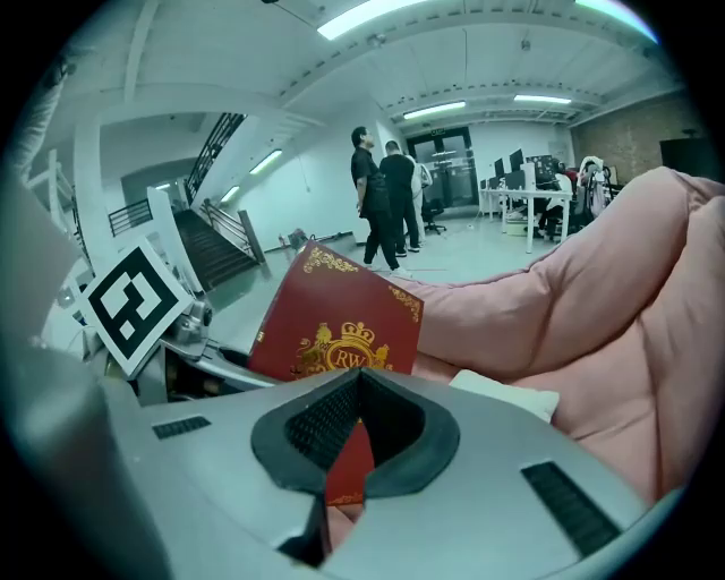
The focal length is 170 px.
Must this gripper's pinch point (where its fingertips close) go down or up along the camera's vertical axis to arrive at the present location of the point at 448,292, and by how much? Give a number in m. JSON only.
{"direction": "up", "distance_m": 0.039}

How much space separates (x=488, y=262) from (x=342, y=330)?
2038 mm

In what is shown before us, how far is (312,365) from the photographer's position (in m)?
0.151

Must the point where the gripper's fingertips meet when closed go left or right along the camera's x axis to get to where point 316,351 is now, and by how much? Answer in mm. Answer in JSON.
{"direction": "left", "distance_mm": 38}

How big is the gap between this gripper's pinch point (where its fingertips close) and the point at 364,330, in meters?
0.075

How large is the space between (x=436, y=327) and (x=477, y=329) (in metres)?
0.083

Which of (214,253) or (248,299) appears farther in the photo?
(214,253)

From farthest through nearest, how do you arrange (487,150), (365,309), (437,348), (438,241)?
(487,150), (438,241), (437,348), (365,309)

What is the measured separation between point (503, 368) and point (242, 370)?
39.3cm

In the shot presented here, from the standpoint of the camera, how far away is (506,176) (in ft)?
6.015

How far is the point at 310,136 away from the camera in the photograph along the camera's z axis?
9.170 feet

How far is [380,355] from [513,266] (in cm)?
197.6

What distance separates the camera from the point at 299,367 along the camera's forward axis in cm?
14.6

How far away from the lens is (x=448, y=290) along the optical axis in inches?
13.99

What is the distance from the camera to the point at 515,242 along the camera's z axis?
1.897 meters

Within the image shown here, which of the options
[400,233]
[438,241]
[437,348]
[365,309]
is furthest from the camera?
[438,241]

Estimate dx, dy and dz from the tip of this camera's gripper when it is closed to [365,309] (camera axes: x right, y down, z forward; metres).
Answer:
(0.008, -0.028, 0.079)

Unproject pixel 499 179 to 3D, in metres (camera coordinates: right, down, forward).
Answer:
(2.417, -1.919, 2.306)

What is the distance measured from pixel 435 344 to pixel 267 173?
5.233 metres

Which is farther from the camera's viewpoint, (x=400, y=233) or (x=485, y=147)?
(x=485, y=147)

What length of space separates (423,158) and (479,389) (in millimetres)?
5606

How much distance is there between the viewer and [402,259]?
2.255 metres

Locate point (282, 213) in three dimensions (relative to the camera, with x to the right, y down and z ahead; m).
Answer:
(-2.121, -1.903, 4.035)

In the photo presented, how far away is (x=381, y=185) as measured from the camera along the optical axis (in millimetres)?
1515

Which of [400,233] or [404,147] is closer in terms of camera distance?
[400,233]

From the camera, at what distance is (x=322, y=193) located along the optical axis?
3.325m

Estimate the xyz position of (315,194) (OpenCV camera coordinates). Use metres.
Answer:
(-1.057, -2.008, 3.401)
